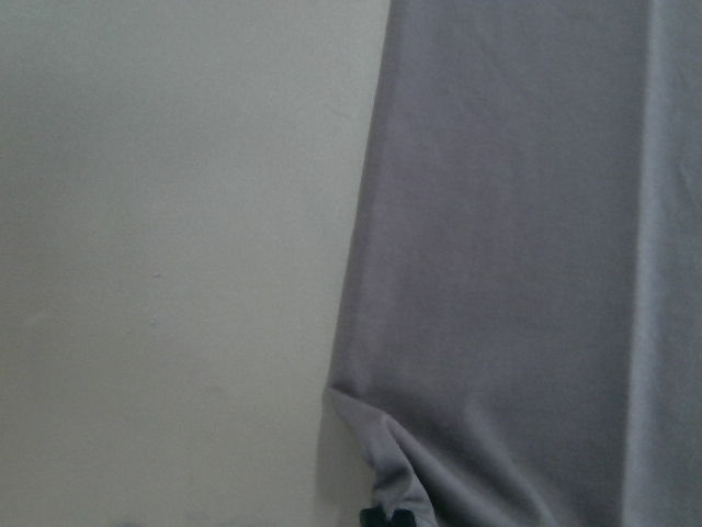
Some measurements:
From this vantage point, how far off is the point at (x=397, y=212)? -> 186 mm.
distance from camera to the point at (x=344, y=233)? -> 183 mm.
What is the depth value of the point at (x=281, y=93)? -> 190 mm.
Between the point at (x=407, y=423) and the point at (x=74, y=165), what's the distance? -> 146 mm.
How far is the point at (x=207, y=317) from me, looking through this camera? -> 174 mm.
